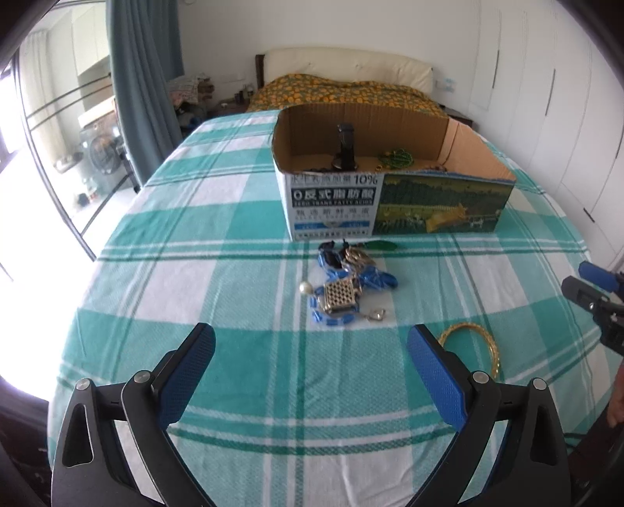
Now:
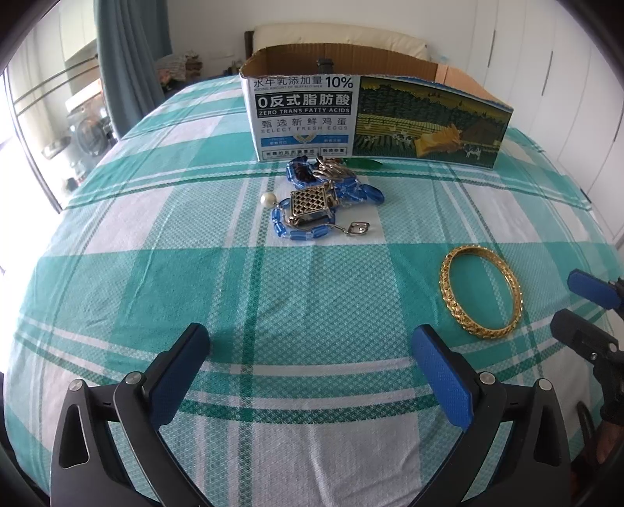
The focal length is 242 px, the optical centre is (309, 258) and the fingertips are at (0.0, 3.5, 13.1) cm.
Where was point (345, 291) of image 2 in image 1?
[366, 366]
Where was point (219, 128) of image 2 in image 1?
[247, 193]
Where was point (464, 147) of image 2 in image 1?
[468, 220]
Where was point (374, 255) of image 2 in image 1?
[388, 337]
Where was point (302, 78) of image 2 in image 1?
[334, 177]
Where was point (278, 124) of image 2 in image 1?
[310, 213]
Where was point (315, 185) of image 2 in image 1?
[343, 276]
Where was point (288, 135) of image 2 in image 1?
[318, 222]
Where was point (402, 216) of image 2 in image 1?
[410, 299]
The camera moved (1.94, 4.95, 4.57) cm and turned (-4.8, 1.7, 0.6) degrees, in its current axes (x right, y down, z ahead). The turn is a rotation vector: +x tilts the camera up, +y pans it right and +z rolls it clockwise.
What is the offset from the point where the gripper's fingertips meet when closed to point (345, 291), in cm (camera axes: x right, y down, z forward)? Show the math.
Match in image 1: (366, 366)
Lens distortion: too large to triangulate
Estimated depth ~ 12.7 cm
Right of the camera = (x - centre x) * depth / focal length = (345 - 309) * 12.7 / 242 = 1.9 cm
Down from the camera = (y - centre y) * depth / focal length = (291 - 258) * 12.7 / 242 = 1.7 cm
From the fingertips = (right, down, depth) - fingertips = (1.9, 1.7, 12.7) - (0.0, 3.5, 13.1) = (1.9, -1.8, -0.4) cm
Between the fingers? maybe
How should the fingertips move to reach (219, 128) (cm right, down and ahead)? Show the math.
Match in image 1: (247, 193)
Lens distortion: too large to triangulate
Estimated depth ~ 26.0 cm
Right of the camera ~ -11.5 cm
Down from the camera ~ -16.5 cm
From the fingertips = (right, down, depth) - fingertips = (-11.5, -16.5, 26.0) - (0.0, 3.5, 13.1) = (-11.5, -20.0, 12.9) cm
Between the fingers? no
